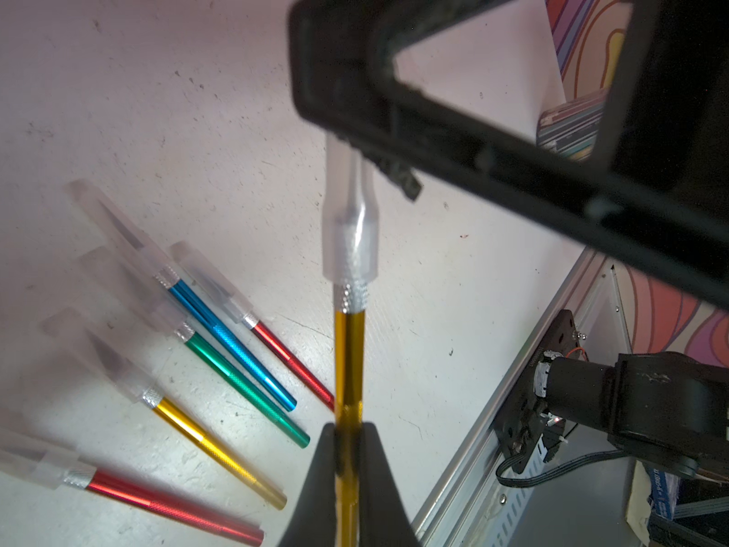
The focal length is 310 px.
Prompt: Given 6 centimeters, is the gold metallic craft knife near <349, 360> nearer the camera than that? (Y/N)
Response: N.

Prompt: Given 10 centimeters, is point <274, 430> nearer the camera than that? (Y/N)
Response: N.

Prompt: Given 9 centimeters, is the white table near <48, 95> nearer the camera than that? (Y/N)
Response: N.

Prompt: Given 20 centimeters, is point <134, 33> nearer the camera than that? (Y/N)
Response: Y.

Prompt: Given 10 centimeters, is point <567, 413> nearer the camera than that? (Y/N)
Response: N.

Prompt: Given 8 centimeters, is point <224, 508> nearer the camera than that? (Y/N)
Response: N.

